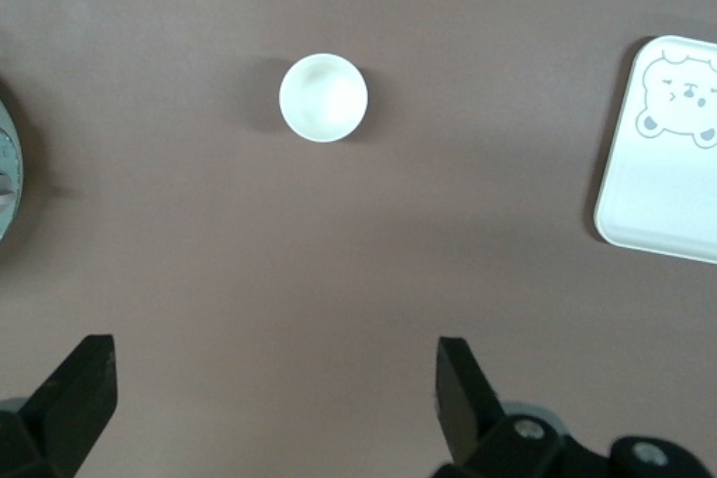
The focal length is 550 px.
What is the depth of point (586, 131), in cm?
56.7
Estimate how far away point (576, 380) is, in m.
0.602
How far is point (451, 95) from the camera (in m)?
0.563
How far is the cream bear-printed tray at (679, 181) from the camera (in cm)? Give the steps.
Physical span ≈ 22.1 cm
Edges: (673, 254), (710, 44)
Apparent span = √((710 - 673)² + (254 - 44)²) = 213 px
Depth = focal length × physical span / apparent span = 550 × 22.1 / 213 = 57.1 cm
